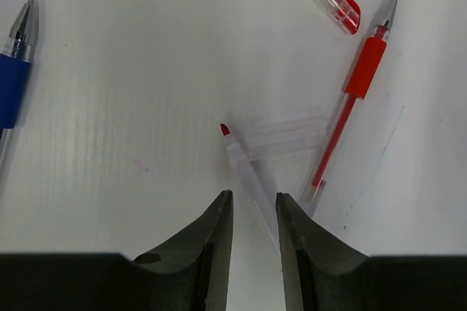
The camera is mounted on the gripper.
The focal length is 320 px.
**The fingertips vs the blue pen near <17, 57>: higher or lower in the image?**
lower

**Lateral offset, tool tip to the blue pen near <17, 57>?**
9.9 centimeters to the left

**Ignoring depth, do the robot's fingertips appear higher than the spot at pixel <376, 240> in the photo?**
yes

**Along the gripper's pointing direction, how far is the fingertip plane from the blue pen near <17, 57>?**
3.4 centimeters

